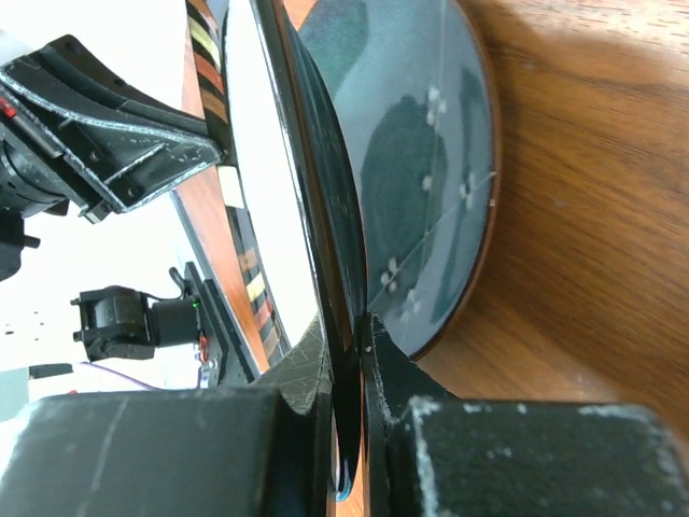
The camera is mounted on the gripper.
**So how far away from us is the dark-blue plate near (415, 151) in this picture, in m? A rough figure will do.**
0.21

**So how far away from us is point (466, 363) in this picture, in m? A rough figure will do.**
0.20

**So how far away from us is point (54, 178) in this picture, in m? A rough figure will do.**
0.26

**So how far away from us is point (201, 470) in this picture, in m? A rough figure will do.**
0.03

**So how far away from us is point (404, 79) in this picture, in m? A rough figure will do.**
0.20

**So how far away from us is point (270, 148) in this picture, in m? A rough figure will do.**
0.19

